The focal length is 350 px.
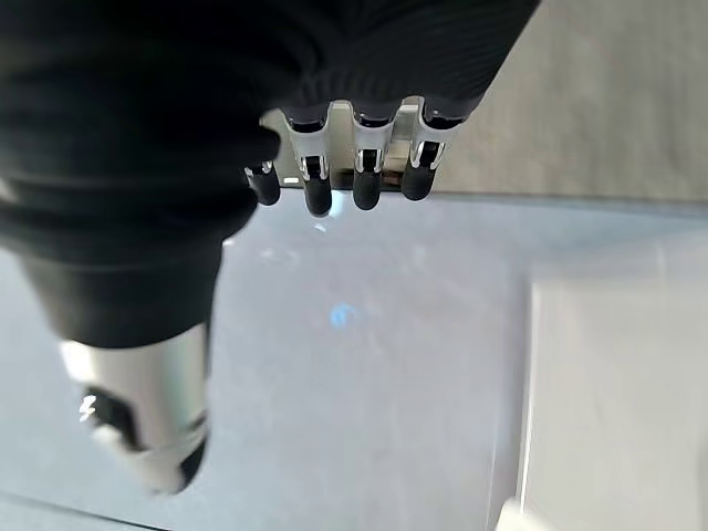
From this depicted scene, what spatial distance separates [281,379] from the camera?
2.015ft

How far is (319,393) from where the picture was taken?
60.4 cm

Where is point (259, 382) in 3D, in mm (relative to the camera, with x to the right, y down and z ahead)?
(-137, 178, 617)

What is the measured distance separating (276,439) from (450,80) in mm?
632

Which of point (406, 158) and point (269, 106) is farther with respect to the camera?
point (406, 158)

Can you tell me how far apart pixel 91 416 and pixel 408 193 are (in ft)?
0.50

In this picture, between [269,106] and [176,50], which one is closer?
[176,50]

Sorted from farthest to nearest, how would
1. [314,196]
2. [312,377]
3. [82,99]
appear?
[312,377], [314,196], [82,99]

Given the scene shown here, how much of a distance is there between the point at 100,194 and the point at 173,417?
0.05 m

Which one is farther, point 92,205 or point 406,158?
point 406,158

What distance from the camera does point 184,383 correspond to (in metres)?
0.07

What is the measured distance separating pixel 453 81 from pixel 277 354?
585mm

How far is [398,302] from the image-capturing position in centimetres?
59.5

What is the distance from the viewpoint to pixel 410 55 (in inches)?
2.60

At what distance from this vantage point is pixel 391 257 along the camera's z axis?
2.000ft

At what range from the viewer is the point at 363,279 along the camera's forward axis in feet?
2.01

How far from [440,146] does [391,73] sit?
65 millimetres

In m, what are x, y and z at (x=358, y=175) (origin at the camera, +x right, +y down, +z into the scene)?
(0.010, -0.049, 0.161)

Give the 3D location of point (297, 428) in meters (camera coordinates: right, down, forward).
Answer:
(-0.069, 0.255, 0.605)

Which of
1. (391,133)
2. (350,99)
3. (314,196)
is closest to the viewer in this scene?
(350,99)

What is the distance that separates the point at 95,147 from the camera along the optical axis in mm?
39

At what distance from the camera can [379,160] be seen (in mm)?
156

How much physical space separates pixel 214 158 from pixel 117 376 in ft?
0.13
